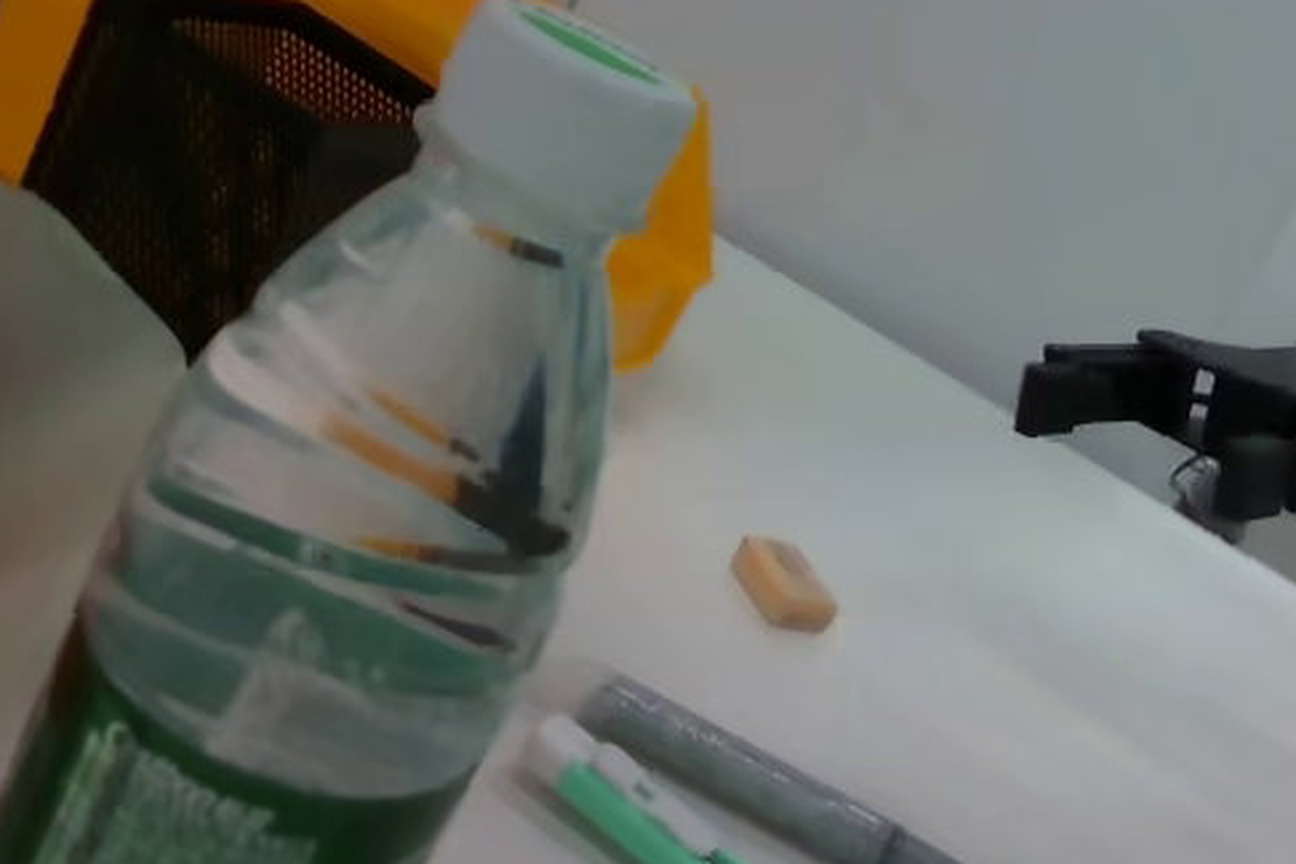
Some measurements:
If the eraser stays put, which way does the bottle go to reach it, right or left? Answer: Right.
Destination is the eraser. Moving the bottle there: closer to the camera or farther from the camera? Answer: Farther.
